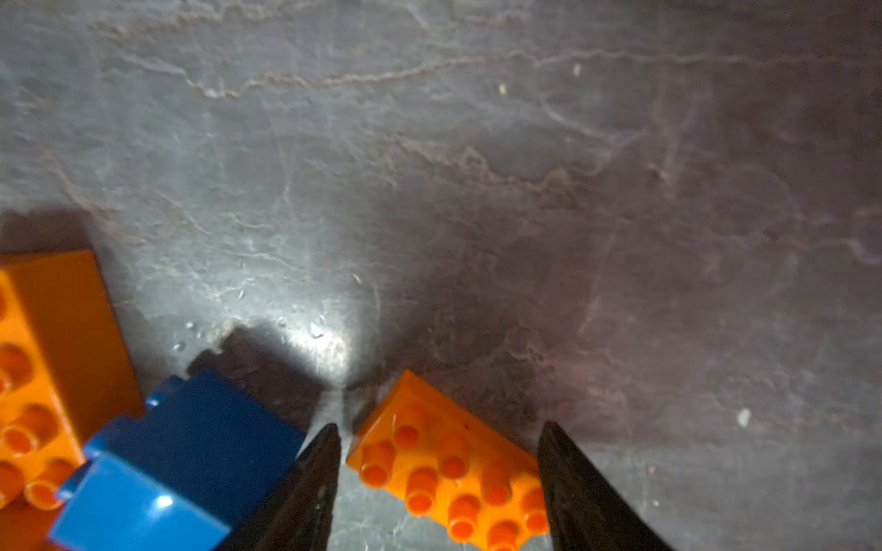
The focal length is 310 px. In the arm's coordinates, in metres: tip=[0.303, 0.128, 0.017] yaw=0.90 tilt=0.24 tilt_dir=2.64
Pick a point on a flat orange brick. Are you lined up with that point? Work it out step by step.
Flat orange brick: at (448, 467)
Spot straight below the gripper: (432, 444)
Offset right in the image ≈ 0.005 m
Offset up in the image ≈ -0.004 m
Image right, in the arm's axes = (cos(yaw), sin(yaw)) = (cos(0.90), sin(0.90)) = (0.622, 0.783)
Image up, in the arm's axes = (-sin(yaw), cos(yaw)) = (-0.783, 0.622)
Move = offset right · image right + offset up · image up = 0.005 · (0.622, 0.783) + (-0.004) · (-0.783, 0.622) = (0.006, 0.001) m
New position = tip + move = (0.303, 0.128) + (0.006, 0.001) = (0.309, 0.129) m
Length of the move = √(0.006² + 0.001²) = 0.006 m
Lined up (within 0.02 m)? 0.006 < 0.02, so yes
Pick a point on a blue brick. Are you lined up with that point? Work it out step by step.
Blue brick: at (182, 453)
Spot straight below the gripper: (432, 444)
Offset right in the image ≈ -0.060 m
Offset up in the image ≈ 0.011 m (as if seen from straight overhead; perspective puts the point's pixel below the landing spot)
Image right, in the arm's axes = (cos(yaw), sin(yaw)) = (cos(0.90), sin(0.90)) = (0.622, 0.783)
Image up, in the arm's axes = (-sin(yaw), cos(yaw)) = (-0.783, 0.622)
Move = offset right · image right + offset up · image up = -0.060 · (0.622, 0.783) + 0.011 · (-0.783, 0.622) = (-0.046, -0.040) m
New position = tip + move = (0.303, 0.128) + (-0.046, -0.040) = (0.257, 0.088) m
Length of the move = √((-0.046)² + (-0.040)²) = 0.061 m
Lined up (within 0.02 m)? 0.061 ≥ 0.02, so no
